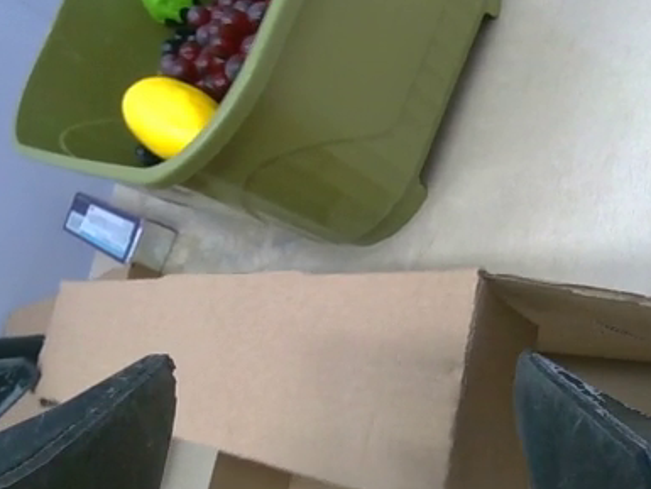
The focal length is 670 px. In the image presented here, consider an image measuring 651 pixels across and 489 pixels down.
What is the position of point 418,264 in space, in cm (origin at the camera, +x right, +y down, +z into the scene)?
(6.0, 1.3, 43.0)

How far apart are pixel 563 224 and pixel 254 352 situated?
21.5 cm

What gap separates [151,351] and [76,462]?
7.01 inches

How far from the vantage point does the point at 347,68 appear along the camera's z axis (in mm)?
365

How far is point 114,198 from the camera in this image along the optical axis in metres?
0.80

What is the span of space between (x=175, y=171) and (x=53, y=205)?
0.51m

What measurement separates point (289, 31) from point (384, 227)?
0.511 feet

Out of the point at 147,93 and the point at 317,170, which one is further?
the point at 147,93

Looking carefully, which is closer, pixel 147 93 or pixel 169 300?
pixel 169 300

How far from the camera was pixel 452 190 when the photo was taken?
433 mm

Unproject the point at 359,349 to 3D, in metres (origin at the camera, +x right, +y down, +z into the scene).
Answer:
(0.010, 0.031, 0.196)

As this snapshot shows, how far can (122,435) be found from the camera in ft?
0.37

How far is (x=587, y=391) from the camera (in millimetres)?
115

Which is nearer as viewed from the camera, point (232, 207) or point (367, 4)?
point (367, 4)

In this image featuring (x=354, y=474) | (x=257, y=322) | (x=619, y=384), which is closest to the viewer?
(x=354, y=474)

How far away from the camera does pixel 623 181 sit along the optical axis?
0.35m

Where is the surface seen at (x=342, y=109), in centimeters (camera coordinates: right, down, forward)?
(1.0, -7.4, 37.0)

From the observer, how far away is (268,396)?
0.22 m

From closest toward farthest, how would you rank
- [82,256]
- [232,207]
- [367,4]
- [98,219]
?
[367,4] → [232,207] → [98,219] → [82,256]

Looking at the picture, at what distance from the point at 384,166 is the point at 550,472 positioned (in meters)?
0.30

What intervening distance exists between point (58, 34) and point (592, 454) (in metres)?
0.62

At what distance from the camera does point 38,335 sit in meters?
0.38

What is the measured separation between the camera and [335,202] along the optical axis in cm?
40.4
